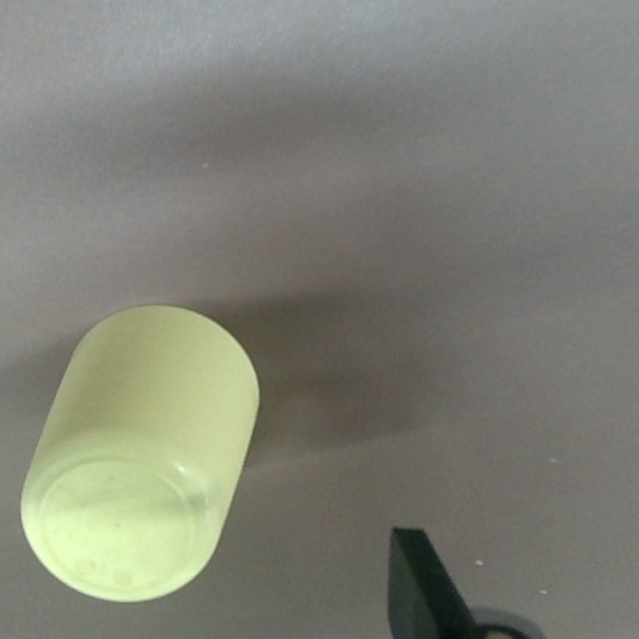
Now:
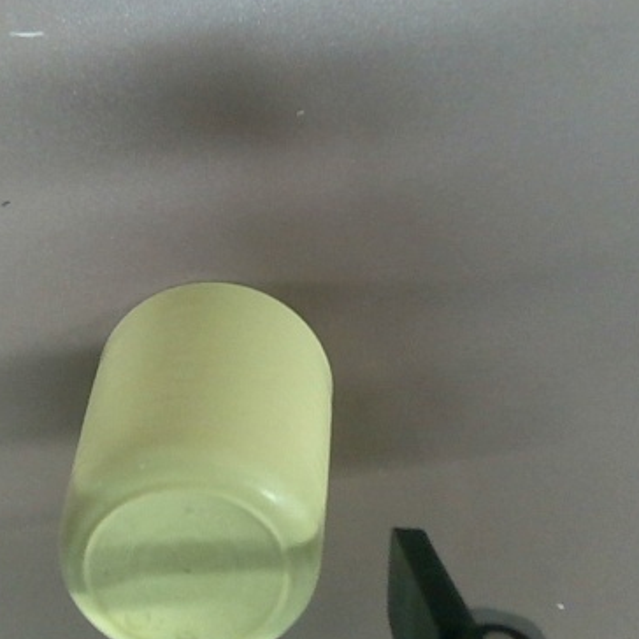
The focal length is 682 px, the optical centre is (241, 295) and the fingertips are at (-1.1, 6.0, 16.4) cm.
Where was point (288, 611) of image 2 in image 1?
[199, 554]
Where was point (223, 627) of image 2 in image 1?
[151, 569]
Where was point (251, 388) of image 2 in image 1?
[168, 387]
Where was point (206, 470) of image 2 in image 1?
[123, 447]
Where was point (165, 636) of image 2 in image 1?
[108, 579]
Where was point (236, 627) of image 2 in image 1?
[160, 568]
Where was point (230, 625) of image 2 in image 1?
[156, 567]
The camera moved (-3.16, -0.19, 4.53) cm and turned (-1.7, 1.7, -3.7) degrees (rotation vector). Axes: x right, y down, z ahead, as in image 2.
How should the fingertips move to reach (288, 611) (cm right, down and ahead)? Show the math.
Same point in image 1: (199, 554)
Lens distortion: small
Corrected for the turn = (199, 554) rotated by (1.7, -1.7, 3.7) degrees = (163, 528)
Disparity in x = 163 − 288 = -125 px
Pixels from centre = 163 − 241 = -78 px
Depth = (focal length × move right − pixels from centre × move ahead) / disparity = (682 × (-3.16) − (-78) × 4.53) / (-125) = (-2155.12 − (-353.34)) / (-125) = -1801.78 / (-125) = 14.4 cm
Right of the camera = (x − centre x) × depth / focal length = (288 − 241) × 14.4 / 682 = 1.0 cm
Down from the camera = (y − centre y) × depth / focal length = (611 − 295) × 14.4 / 682 = 6.7 cm
From the fingertips = (right, down, depth) − fingertips = (1.0, 6.7, 14.4) − (-1.1, 6.0, 16.4) = (2.1, 0.7, -2.0) cm
Between the fingers? maybe
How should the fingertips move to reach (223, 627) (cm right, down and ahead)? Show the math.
Same point in image 1: (151, 569)
Lens distortion: small
Corrected for the turn = (151, 569) rotated by (1.7, -1.7, 3.7) degrees = (115, 540)
Disparity in x = 115 − 223 = -108 px
Pixels from centre = 115 − 241 = -126 px
Depth = (focal length × move right − pixels from centre × move ahead) / disparity = (682 × (-3.16) − (-126) × 4.53) / (-108) = (-2155.12 − (-570.78)) / (-108) = -1584.34 / (-108) = 14.7 cm
Right of the camera = (x − centre x) × depth / focal length = (223 − 241) × 14.7 / 682 = -0.4 cm
Down from the camera = (y − centre y) × depth / focal length = (627 − 295) × 14.7 / 682 = 7.2 cm
From the fingertips = (right, down, depth) − fingertips = (-0.4, 7.2, 14.7) − (-1.1, 6.0, 16.4) = (0.7, 1.2, -1.7) cm
Between the fingers? maybe
